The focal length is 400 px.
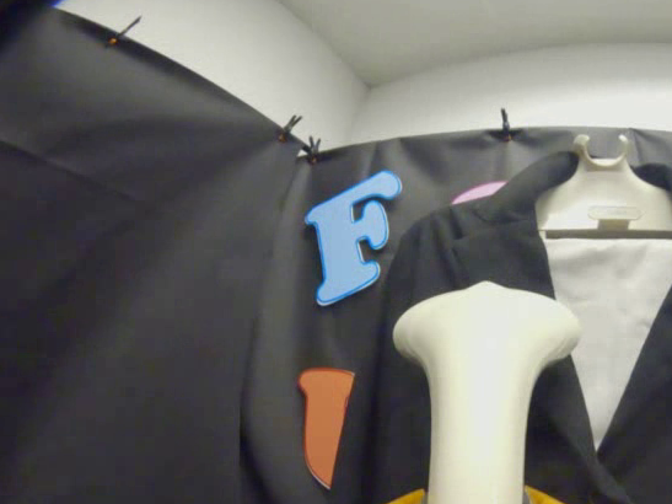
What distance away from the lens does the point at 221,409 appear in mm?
685

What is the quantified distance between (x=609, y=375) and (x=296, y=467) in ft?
2.138

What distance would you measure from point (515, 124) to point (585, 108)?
234 millimetres

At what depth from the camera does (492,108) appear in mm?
1144

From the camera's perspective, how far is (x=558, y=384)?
181mm

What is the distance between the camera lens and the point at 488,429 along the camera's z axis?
109 millimetres

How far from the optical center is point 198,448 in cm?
61.9

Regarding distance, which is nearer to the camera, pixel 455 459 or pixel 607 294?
pixel 455 459

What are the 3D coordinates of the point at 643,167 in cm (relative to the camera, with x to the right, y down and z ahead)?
(27.7, -11.4, 29.2)

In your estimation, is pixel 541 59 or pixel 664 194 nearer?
pixel 664 194

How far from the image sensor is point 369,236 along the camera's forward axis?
0.824 metres

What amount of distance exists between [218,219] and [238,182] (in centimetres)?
12.2

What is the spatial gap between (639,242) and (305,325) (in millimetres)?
674

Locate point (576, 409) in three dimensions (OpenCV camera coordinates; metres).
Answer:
(0.127, 0.096, 0.168)

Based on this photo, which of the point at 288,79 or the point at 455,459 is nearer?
the point at 455,459

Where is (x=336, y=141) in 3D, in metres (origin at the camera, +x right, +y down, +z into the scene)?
(-0.033, -0.522, 1.599)

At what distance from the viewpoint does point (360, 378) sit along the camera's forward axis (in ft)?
1.022

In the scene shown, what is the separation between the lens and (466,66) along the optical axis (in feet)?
4.743

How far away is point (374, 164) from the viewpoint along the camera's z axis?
970mm

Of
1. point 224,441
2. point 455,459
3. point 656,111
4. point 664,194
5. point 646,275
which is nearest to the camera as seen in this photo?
point 455,459

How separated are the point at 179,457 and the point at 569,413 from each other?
2.204 ft

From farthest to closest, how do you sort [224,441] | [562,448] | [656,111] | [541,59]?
1. [541,59]
2. [656,111]
3. [224,441]
4. [562,448]

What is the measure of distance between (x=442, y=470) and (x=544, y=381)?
0.117 meters
